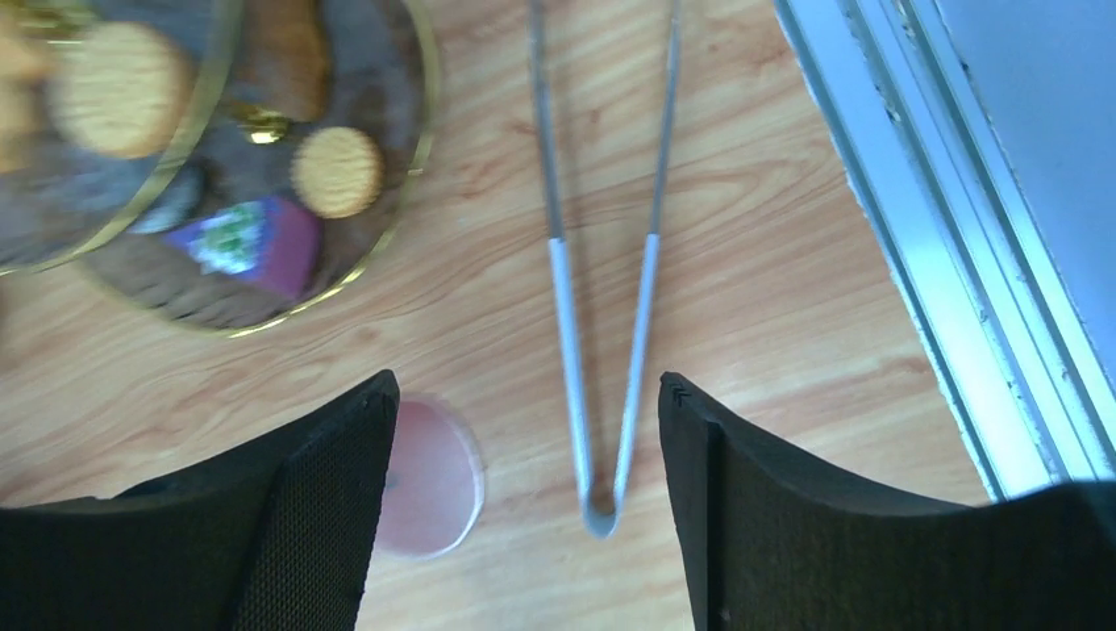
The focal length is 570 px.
Would the orange cookie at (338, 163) be in the half of this photo touching the neighbouring image if the neighbour went on the left?
Answer: yes
Measuring distance in pixels from the image's bottom edge, which of the orange cookie or the brown pastry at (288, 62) is farther?
Answer: the brown pastry
